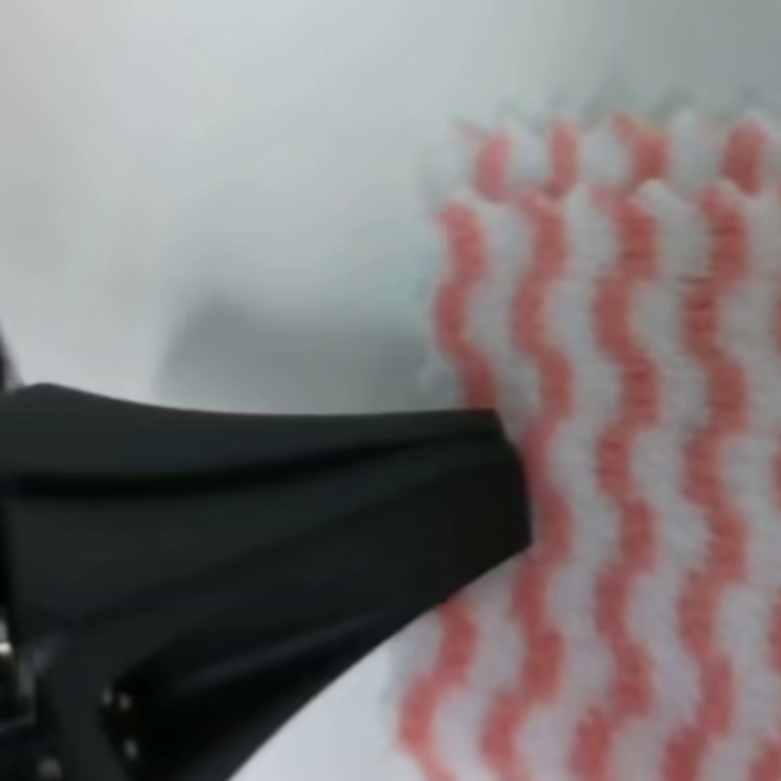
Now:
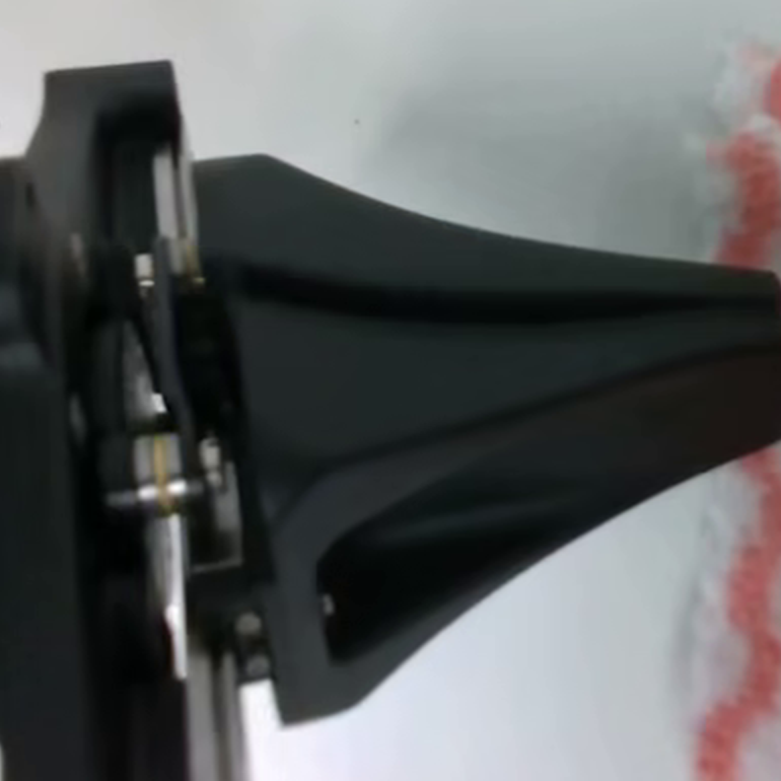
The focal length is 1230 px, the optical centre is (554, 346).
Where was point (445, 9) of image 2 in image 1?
[220, 150]
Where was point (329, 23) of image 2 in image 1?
[130, 170]
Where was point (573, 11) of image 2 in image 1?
[319, 142]
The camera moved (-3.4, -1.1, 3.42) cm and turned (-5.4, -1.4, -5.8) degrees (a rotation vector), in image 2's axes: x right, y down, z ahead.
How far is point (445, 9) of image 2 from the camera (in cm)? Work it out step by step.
Match in image 1: (220, 150)
Lens distortion: small
Corrected for the turn = (220, 150) rotated by (5.4, 1.4, 5.8) degrees = (273, -1)
Shift in x = 273 − 445 = -172 px
Pixels from centre = 273 − 554 = -281 px
Depth = (focal length × move right − pixels from centre × move ahead) ÷ shift = (1230 × (-3.4) − (-281) × 3.42) ÷ (-172) = (-4182 − (-961.02)) ÷ (-172) = -3220.98 ÷ (-172) = 18.7 cm
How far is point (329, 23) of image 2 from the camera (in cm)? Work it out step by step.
Match in image 1: (130, 170)
Lens distortion: small
Corrected for the turn = (130, 170) rotated by (5.4, 1.4, 5.8) degrees = (181, 10)
Shift in x = 181 − 329 = -148 px
Pixels from centre = 181 − 554 = -373 px
Depth = (focal length × move right − pixels from centre × move ahead) ÷ shift = (1230 × (-3.4) − (-373) × 3.42) ÷ (-148) = (-4182 − (-1275.66)) ÷ (-148) = -2906.34 ÷ (-148) = 19.6 cm
